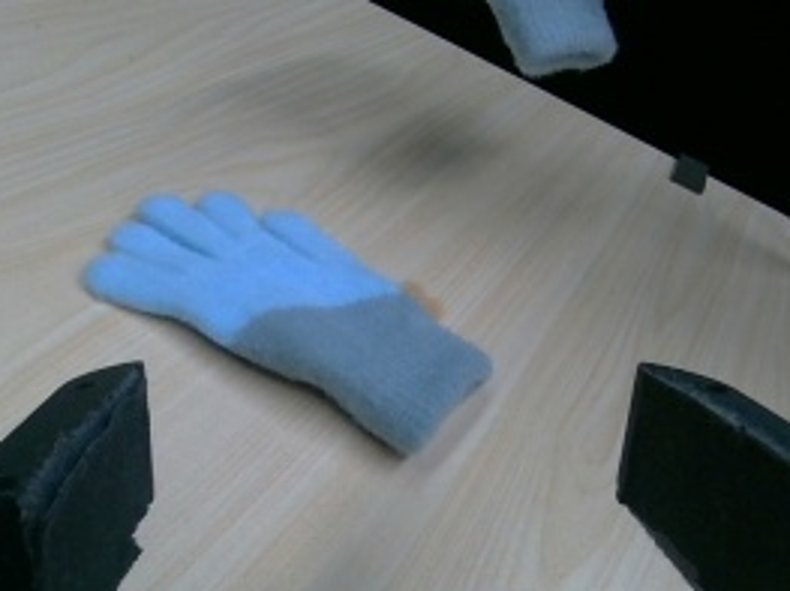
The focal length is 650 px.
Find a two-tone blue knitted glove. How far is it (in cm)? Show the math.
Position in the image: (286, 307)
Endpoints: (131, 221), (467, 396)
Span in pixels = √((467 − 131)² + (396 − 221)²) = 379 px
Real span ≈ 13.2 cm
Distance = focal length × real span ÷ span in pixels = 650 × 13.2 ÷ 379 = 22.6 cm
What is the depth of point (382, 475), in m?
0.193
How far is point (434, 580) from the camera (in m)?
0.174
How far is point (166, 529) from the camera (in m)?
0.164
